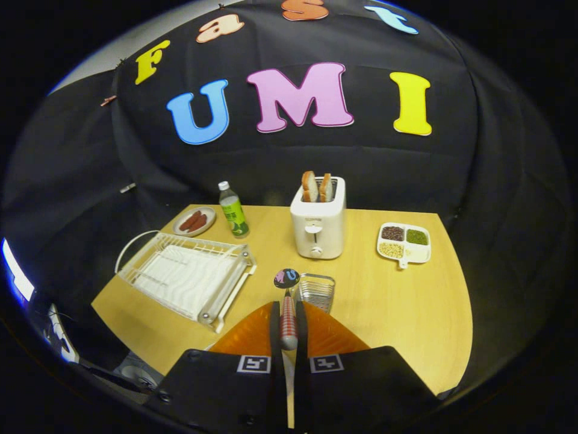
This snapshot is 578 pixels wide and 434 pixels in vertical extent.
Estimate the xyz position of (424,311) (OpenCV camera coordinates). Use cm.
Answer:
(27.4, 21.5, 28.5)

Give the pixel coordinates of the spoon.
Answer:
(287, 313)

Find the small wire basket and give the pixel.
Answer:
(316, 290)

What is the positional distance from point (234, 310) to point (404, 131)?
814mm

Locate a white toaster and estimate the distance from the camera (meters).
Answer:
(318, 226), 0.423 meters

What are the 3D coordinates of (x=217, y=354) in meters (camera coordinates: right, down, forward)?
(-0.032, 0.068, 0.061)

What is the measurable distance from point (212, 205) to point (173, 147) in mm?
394

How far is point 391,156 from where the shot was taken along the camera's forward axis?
0.622 meters

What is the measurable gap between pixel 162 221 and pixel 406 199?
4.287 feet

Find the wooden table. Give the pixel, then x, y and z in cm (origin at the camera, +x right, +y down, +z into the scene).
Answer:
(400, 313), at (22.0, 21.6, 30.0)

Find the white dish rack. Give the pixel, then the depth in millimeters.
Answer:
(186, 277), 476 millimeters

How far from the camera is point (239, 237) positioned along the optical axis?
624 mm

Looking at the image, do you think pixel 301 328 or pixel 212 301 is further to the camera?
pixel 212 301

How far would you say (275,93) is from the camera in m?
0.564

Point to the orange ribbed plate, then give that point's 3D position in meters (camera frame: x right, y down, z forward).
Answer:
(252, 339), at (-0.019, 0.072, 0.083)

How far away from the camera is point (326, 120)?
0.600m

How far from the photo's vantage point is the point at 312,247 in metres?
0.465

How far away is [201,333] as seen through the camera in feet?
1.082

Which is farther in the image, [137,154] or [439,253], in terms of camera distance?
[137,154]

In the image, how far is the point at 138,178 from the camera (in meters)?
0.880

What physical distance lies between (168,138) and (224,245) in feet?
2.325

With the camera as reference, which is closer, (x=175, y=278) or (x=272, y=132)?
(x=175, y=278)

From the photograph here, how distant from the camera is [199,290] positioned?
429 mm
